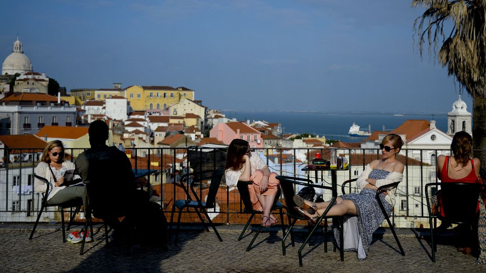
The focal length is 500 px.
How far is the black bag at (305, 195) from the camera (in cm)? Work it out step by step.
Endpoints: (296, 194), (315, 194)
Real span ≈ 19.9 cm
Span in the image = 315 - 296 = 19 px
Distance = focal length * real span / span in the image = 500 * 19.9 / 19 = 523.7 cm
